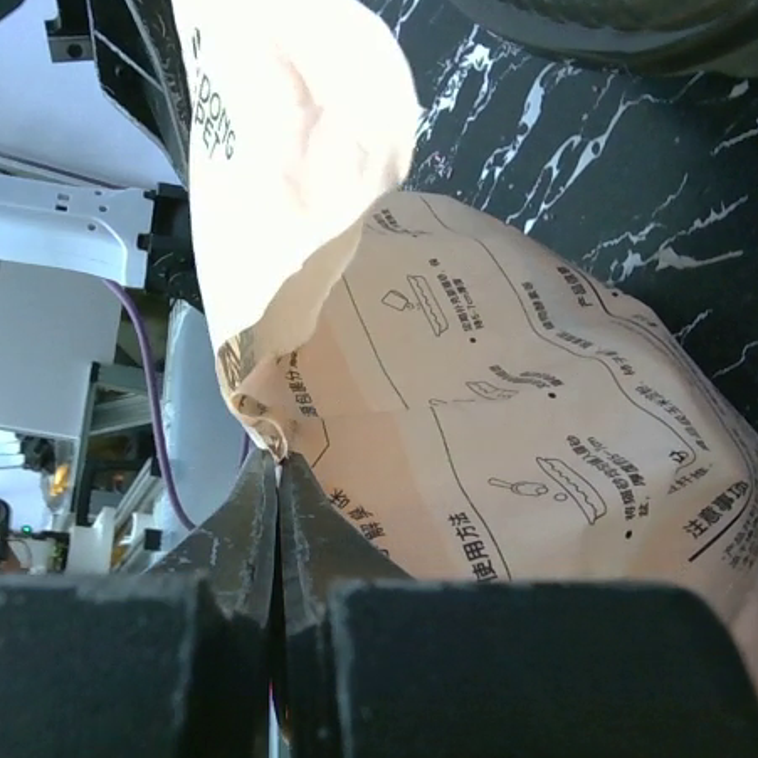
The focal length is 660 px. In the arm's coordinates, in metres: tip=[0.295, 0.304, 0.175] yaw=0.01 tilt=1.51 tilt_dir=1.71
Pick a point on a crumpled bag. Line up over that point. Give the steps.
Crumpled bag: pixel (535, 441)
Where the gripper would land: (352, 479)
Offset right in the picture ≈ 0.020 m
Offset up in the picture ≈ 0.010 m
Picture right, in the arm's axes = (cos(yaw), sin(yaw)) = (cos(0.01), sin(0.01)) = (1.000, 0.010)
Picture up, in the arm's axes = (-sin(yaw), cos(yaw)) = (-0.010, 1.000)
Move = offset right × picture right + offset up × picture up = 0.020 × (1.000, 0.010) + 0.010 × (-0.010, 1.000) = (0.020, 0.010) m
New position = tip + move = (0.295, 0.304) + (0.020, 0.010) = (0.315, 0.314) m
Distance to move = √(0.020² + 0.010²) = 0.022 m
Already lined up (within 0.02 m)? 0.022 ≥ 0.02, so no
